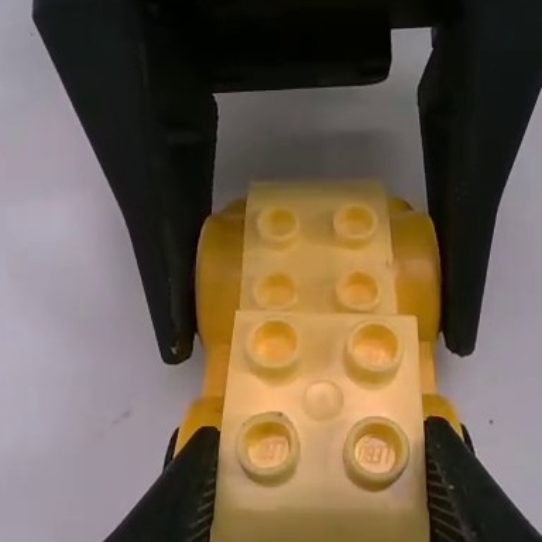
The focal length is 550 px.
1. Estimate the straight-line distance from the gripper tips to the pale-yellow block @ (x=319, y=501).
Around 15 millimetres
